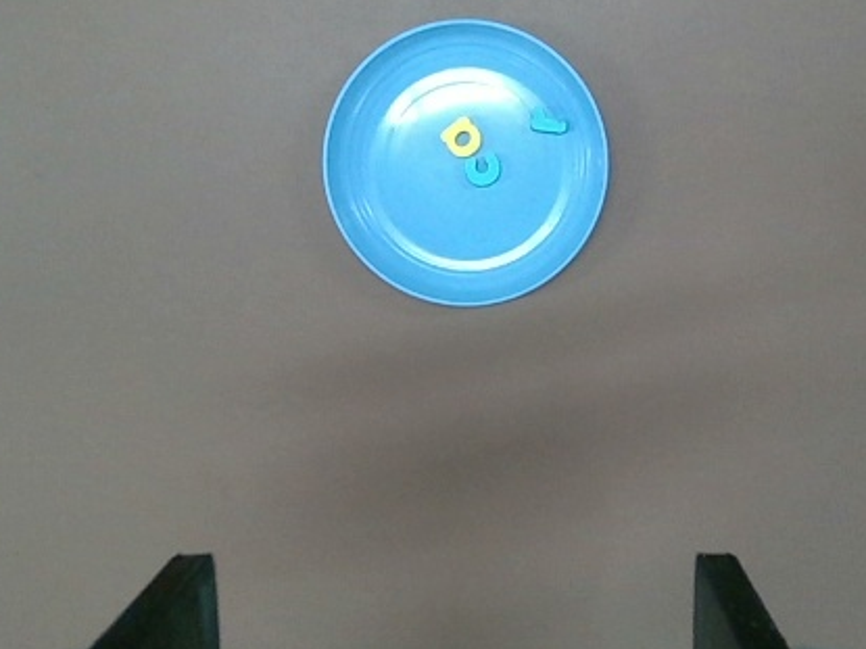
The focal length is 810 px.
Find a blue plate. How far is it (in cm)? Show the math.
Pixel: (468, 151)
Opposite edges: (365, 62), (567, 264)
Size in pixels = √((567 - 365)² + (264 - 62)²) = 286 px
True size ≈ 19.7 cm
Distance = focal length × true size / size in pixels = 810 × 19.7 / 286 = 55.8 cm
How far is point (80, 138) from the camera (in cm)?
57.2
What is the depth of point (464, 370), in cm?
60.6
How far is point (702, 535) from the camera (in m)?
0.632
